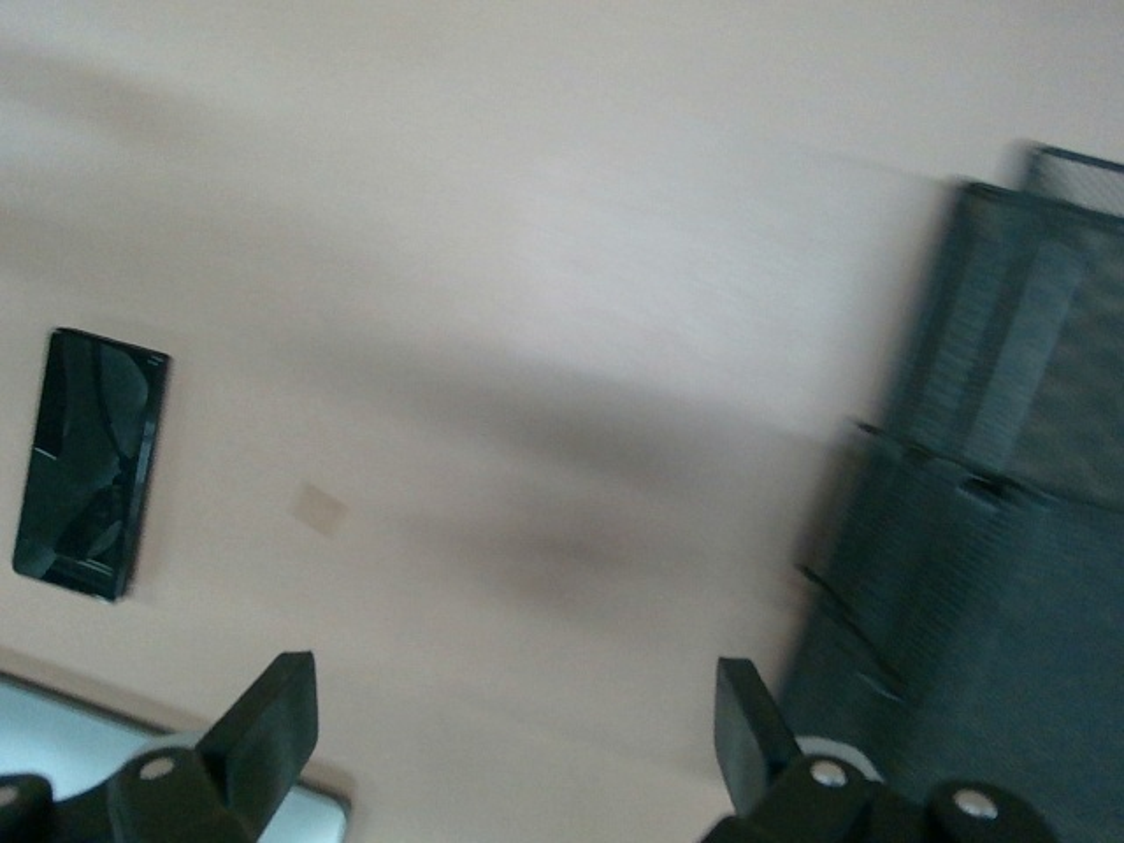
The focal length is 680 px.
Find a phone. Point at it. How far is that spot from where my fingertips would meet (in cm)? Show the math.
Where the fingertips would meet: at (521, 671), depth ≈ 16.4 cm
Phone: at (102, 385), depth ≈ 40.4 cm
Forward = object depth - fingertip depth = 40.4 - 16.4 = 24.0 cm
Right of the fingertips ≈ -26.7 cm
Down from the fingertips ≈ -8.3 cm
Distance = √(forward² + right² + down²) = √(24.0² + (-26.7)² + (-8.3)²) = 36.8 cm
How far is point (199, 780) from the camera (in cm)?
10.5
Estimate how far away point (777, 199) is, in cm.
36.3
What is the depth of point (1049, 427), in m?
0.365
